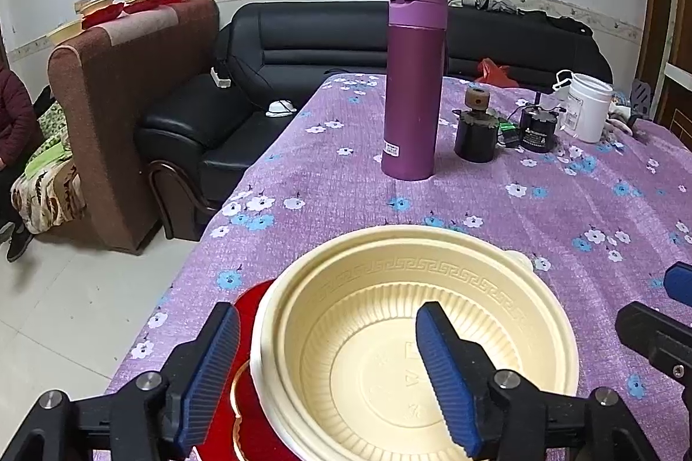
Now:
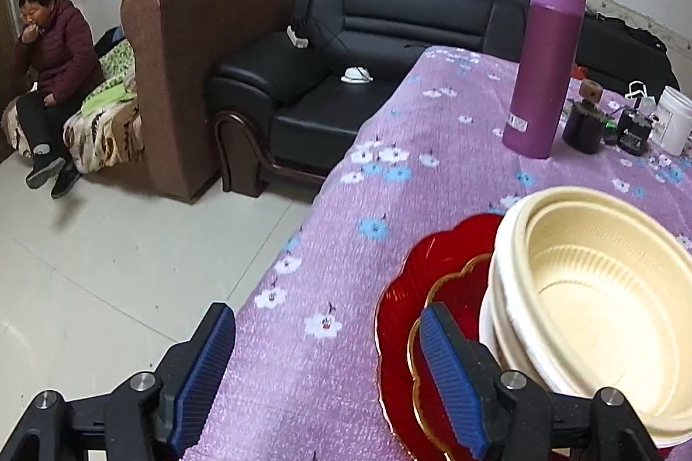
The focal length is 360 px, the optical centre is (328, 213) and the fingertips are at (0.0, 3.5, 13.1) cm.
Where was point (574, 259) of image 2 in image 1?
[401, 294]
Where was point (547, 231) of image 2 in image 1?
[348, 276]
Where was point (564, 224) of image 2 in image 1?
[374, 264]
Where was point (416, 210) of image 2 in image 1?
[272, 257]
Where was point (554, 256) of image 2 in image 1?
[372, 296]
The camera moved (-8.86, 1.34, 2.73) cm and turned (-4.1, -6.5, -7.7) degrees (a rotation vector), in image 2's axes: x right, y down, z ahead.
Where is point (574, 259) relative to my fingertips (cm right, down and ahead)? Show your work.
Match in image 1: (401, 294)
Lens distortion: too large to triangulate
Depth ≈ 17.7 cm
Right of the camera ≈ 14.7 cm
Down from the camera ≈ 2.7 cm
From the fingertips = (right, down, depth) - fingertips = (14.7, 2.7, 17.7) - (0.0, 3.5, 13.1) = (14.7, -0.8, 4.6) cm
Would closing now pinch that exact spot? no
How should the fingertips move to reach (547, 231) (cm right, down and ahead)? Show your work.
Match in image 1: (348, 276)
Lens distortion: too large to triangulate
Depth ≈ 16.7 cm
Right of the camera ≈ 11.7 cm
Down from the camera ≈ 0.9 cm
From the fingertips = (right, down, depth) - fingertips = (11.7, 0.9, 16.7) - (0.0, 3.5, 13.1) = (11.7, -2.6, 3.6) cm
Would closing now pinch that exact spot? no
